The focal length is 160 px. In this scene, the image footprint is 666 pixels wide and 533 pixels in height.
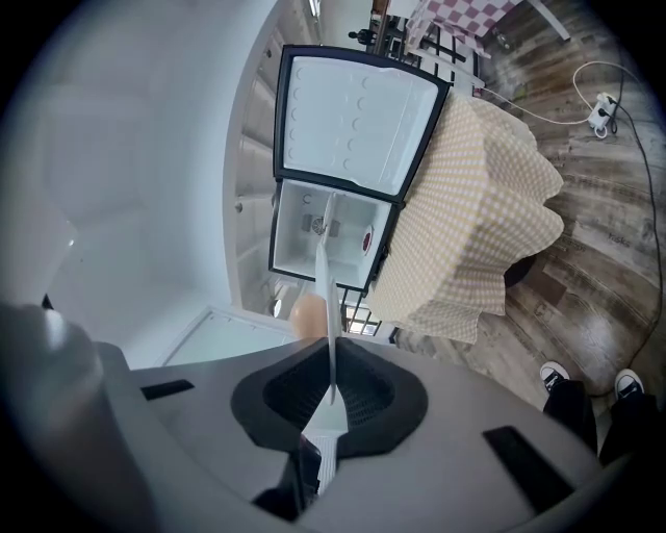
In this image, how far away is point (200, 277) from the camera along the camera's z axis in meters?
1.79

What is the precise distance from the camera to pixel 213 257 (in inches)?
63.62

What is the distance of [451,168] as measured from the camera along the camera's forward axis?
285 mm

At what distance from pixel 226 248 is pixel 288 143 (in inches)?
62.23

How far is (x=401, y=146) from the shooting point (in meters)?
0.37

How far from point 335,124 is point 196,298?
8.287 feet

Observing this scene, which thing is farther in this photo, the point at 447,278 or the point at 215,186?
the point at 215,186

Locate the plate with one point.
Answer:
[325, 273]

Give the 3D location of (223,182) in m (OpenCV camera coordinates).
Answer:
(-1.090, -0.796, 1.250)

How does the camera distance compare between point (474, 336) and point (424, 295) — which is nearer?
point (424, 295)

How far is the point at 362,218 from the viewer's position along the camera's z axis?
2.527ft

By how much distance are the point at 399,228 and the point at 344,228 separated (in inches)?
12.14

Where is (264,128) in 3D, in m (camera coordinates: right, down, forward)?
(-1.789, -3.463, 3.090)

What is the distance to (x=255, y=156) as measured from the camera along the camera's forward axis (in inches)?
129.50

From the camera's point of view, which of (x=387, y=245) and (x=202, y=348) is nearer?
(x=387, y=245)

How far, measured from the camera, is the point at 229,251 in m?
1.62

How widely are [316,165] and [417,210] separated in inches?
13.58

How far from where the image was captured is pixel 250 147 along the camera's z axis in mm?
2982
